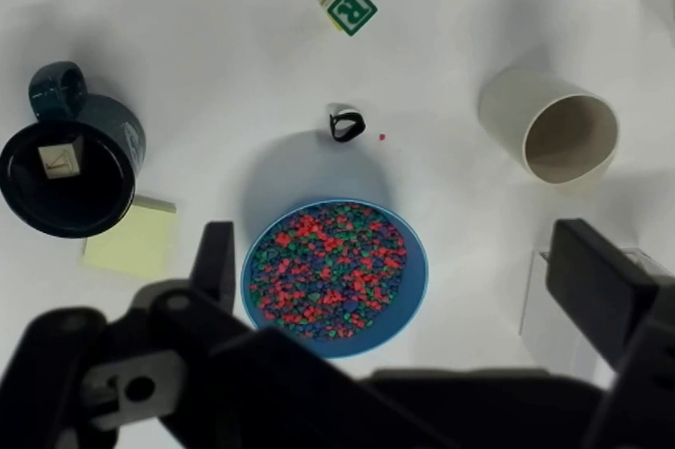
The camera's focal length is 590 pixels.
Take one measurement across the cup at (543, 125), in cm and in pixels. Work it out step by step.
Physical span: about 12.2 cm
Endpoints: (480, 96), (611, 158)
Apparent span = sqrt((611 - 480)^2 + (158 - 96)^2) = 145 px
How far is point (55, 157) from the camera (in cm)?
50.8
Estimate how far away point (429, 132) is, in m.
0.571
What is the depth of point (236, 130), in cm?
56.0
